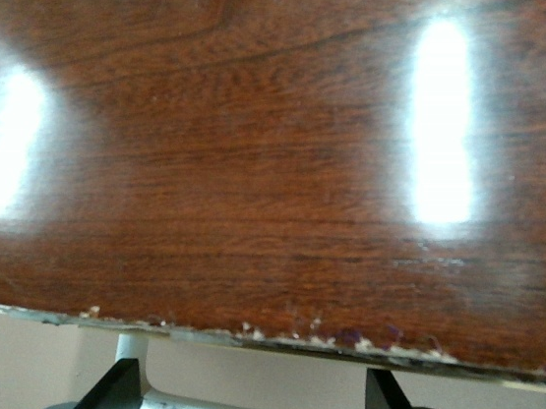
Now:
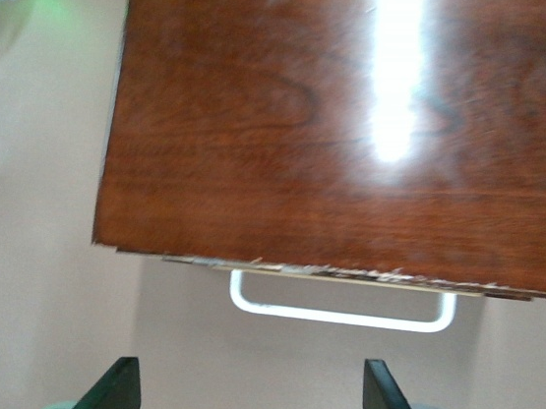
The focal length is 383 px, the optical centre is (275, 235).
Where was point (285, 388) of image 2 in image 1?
out of view
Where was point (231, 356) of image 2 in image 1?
out of view
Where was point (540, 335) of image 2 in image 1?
out of view
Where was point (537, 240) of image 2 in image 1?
out of view
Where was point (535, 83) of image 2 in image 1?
out of view
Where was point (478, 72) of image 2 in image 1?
out of view
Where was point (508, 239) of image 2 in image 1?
out of view
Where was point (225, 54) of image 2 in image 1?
out of view
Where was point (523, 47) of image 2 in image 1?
out of view
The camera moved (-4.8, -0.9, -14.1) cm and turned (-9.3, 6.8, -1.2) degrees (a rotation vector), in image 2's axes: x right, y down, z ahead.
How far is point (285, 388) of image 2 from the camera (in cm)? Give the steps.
Same point in image 1: out of view, so can't triangulate
Depth by eye ≈ 43.4 cm
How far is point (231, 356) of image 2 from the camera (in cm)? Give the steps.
Same point in image 1: out of view, so can't triangulate
Depth by eye ≈ 44.3 cm
